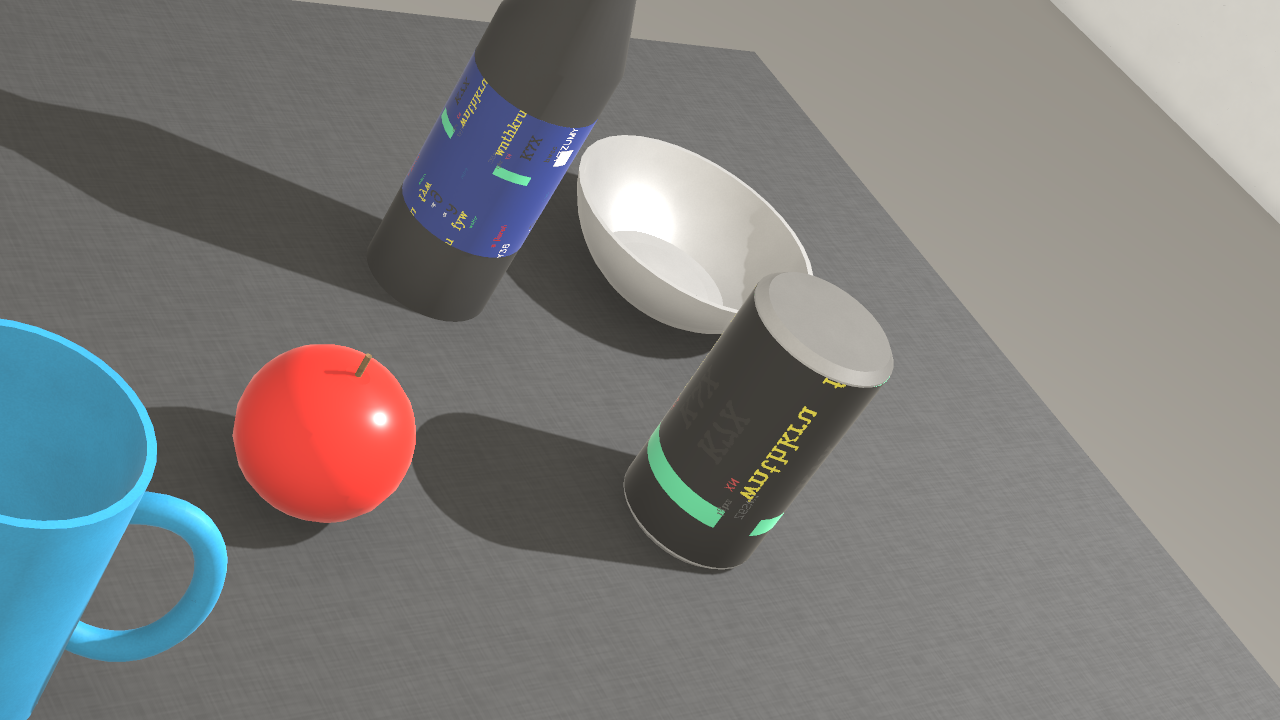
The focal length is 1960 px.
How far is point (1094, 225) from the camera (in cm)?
353.7
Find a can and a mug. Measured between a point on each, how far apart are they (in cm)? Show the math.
Can: pixel (757, 419), depth ≈ 79.3 cm
Mug: pixel (71, 472), depth ≈ 61.3 cm
Difference in the image plane ≈ 22.6 cm
Depth difference = 79.3 - 61.3 = 18.0 cm
Straight-line distance = √(difference in the image plane² + depth difference²) = √(22.6² + 18.0²) = 28.9 cm
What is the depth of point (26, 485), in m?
0.623
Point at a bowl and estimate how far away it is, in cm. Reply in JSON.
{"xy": [679, 231], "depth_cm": 102.7}
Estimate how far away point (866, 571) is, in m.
0.903
